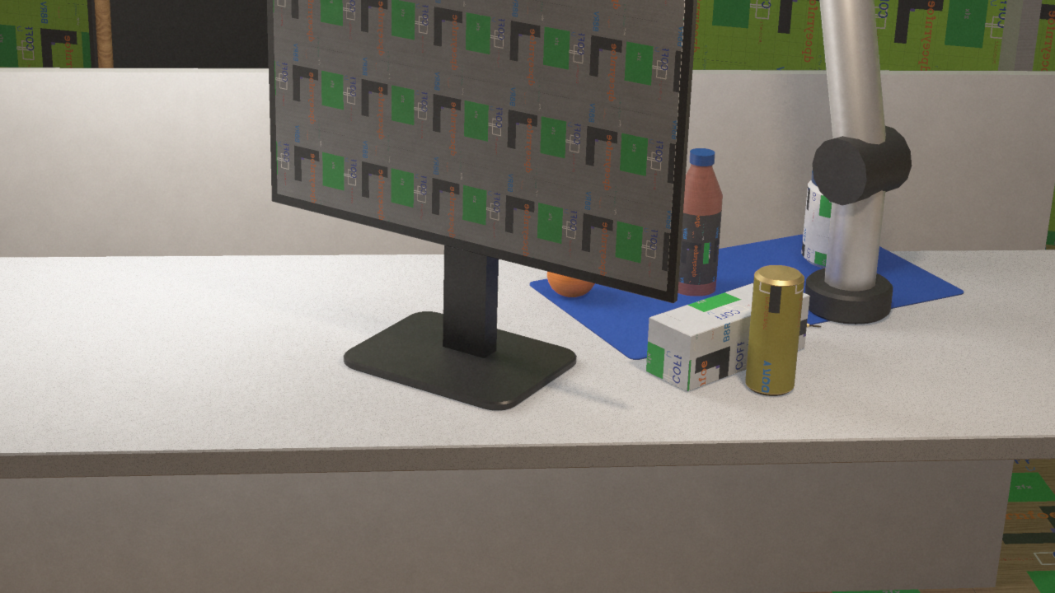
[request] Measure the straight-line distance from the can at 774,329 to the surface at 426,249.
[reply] Close to 0.85 metres.
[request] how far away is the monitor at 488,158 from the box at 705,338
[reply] Approximately 0.30 metres.
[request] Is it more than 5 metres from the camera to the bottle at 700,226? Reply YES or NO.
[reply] NO
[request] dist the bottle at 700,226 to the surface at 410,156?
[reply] Just about 0.40 metres.
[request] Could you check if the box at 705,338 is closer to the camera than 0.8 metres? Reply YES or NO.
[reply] NO
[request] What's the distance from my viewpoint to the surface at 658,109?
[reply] 1.81 metres.
